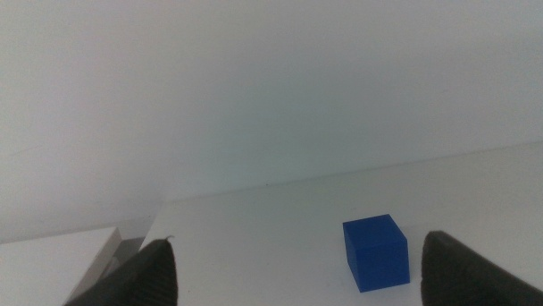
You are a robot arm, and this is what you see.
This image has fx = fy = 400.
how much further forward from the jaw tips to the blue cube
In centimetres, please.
22.7 centimeters.
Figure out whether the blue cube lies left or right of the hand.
Right.
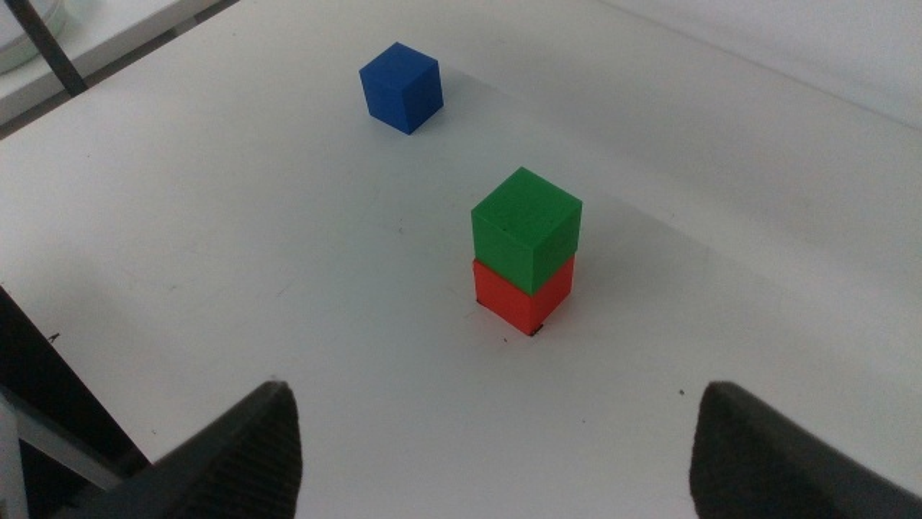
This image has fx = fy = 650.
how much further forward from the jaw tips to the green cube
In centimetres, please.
28.1 centimeters.
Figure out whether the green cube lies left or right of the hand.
Right.
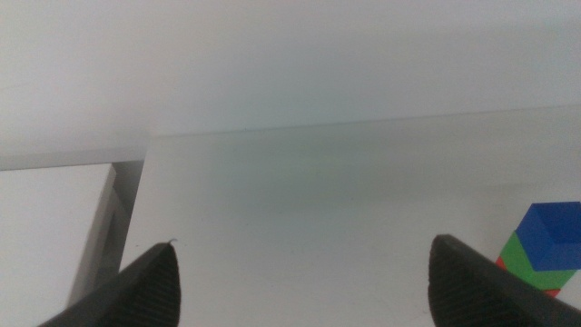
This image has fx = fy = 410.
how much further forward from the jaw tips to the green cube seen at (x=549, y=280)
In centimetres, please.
27.0 centimeters.
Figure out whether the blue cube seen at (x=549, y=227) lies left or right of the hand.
Right.
